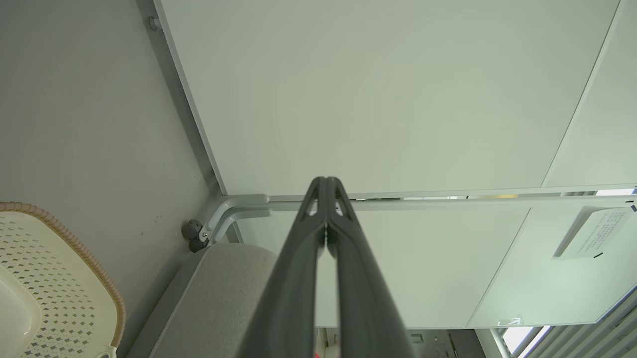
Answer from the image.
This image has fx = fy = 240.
Input: The spot at pixel (49, 122) and the spot at pixel (271, 245): which of them is farther from the lens?
Output: spot at pixel (271, 245)
Input: Less than 1 m between the lens and the spot at pixel (483, 127)?
Output: yep
Input: How far is the spot at pixel (368, 191) from where the picture was taken in meters?
Output: 0.89
